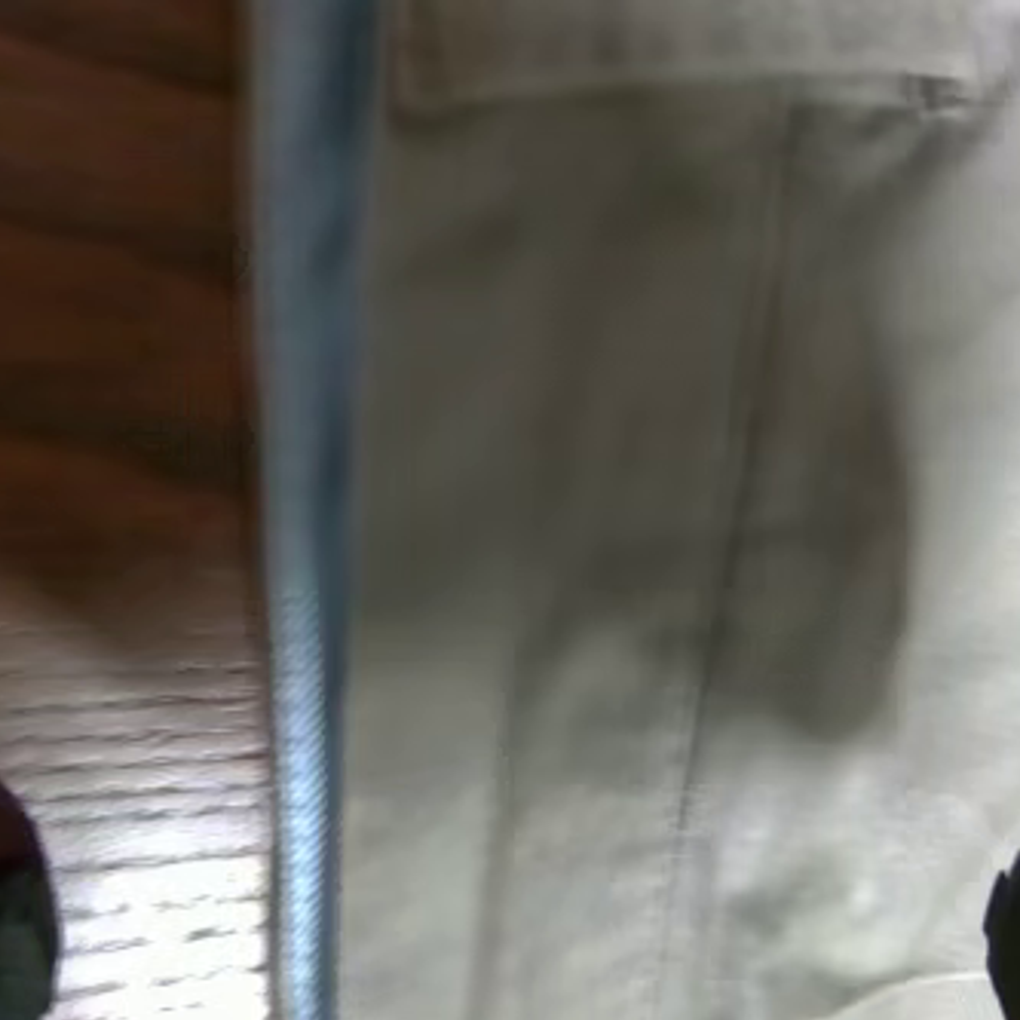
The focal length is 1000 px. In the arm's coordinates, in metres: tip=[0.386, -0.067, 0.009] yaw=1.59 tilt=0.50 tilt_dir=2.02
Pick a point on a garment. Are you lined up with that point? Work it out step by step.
Garment: at (920, 448)
Where the gripper would land: (444, 821)
Offset right in the picture ~ 0.058 m
Offset up in the picture ~ 0.040 m
Picture right, in the arm's axes = (cos(yaw), sin(yaw)) = (cos(1.59), sin(1.59)) = (-0.019, 1.000)
Picture up, in the arm's axes = (-sin(yaw), cos(yaw)) = (-1.000, -0.019)
Move = offset right * picture right + offset up * picture up = 0.058 * (-0.019, 1.000) + 0.040 * (-1.000, -0.019) = (-0.041, 0.057) m
New position = tip + move = (0.386, -0.067) + (-0.041, 0.057) = (0.345, -0.010) m
Distance to move = sqrt((-0.041)**2 + 0.057**2) = 0.070 m
Lined up (within 0.02 m)? 0.070 >= 0.02, so no
